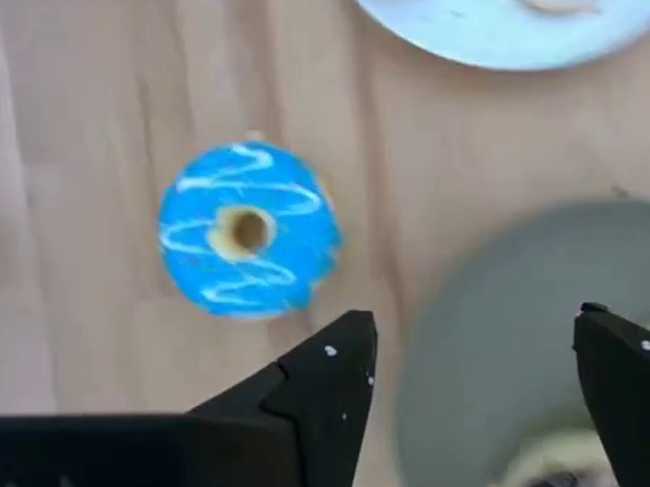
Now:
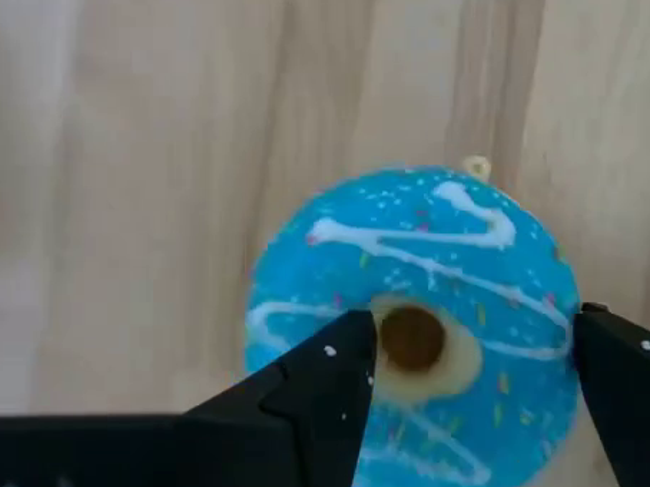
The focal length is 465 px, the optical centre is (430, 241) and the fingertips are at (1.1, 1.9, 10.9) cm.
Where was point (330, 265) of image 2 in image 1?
[191, 200]
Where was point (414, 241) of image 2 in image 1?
[227, 176]
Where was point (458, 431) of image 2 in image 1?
[275, 260]
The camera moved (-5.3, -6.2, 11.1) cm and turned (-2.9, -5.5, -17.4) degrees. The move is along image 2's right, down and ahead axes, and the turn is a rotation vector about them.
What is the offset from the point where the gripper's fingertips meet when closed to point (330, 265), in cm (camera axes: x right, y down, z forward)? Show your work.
Match in image 1: (191, 200)
Lens distortion: small
Without the rotation = (191, 200) rotated by (2.9, 5.5, 17.4) degrees = (268, 118)
Shift in y = 118 − 265 = -147 px
Pixels from centre = 118 − 241 = -123 px
Depth = (focal length × move down − pixels from centre × move ahead) ÷ shift = (465 × (-6.2) − (-123) × 11.1) ÷ (-147) = (-2883 − (-1365.3)) ÷ (-147) = -1517.7 ÷ (-147) = 10.3 cm
Right of the camera = (x − centre x) × depth ÷ focal length = (330 − 430) × 10.3 ÷ 465 = -2.2 cm
Down from the camera = (y − centre y) × depth ÷ focal length = (265 − 241) × 10.3 ÷ 465 = 0.5 cm
From the fingertips = (right, down, depth) − fingertips = (-2.2, 0.5, 10.3) − (1.1, 1.9, 10.9) = (-3.3, -1.4, -0.6) cm
Would closing now pinch that exact spot? maybe
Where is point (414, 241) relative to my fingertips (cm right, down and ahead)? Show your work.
Match in image 1: (227, 176)
Lens distortion: small
Without the rotation = (227, 176) rotated by (2.9, 5.5, 17.4) degrees = (307, 105)
Shift in y = 105 − 241 = -136 px
Pixels from centre = 105 − 241 = -136 px
Depth = (focal length × move down − pixels from centre × move ahead) ÷ shift = (465 × (-6.2) − (-136) × 11.1) ÷ (-136) = (-2883 − (-1509.6)) ÷ (-136) = -1373.4 ÷ (-136) = 10.1 cm
Right of the camera = (x − centre x) × depth ÷ focal length = (414 − 430) × 10.1 ÷ 465 = -0.3 cm
Down from the camera = (y − centre y) × depth ÷ focal length = (241 − 241) × 10.1 ÷ 465 = 0.0 cm
From the fingertips = (right, down, depth) − fingertips = (-0.3, 0.0, 10.1) − (1.1, 1.9, 10.9) = (-1.4, -1.9, -0.8) cm
Would closing now pinch that exact spot? no
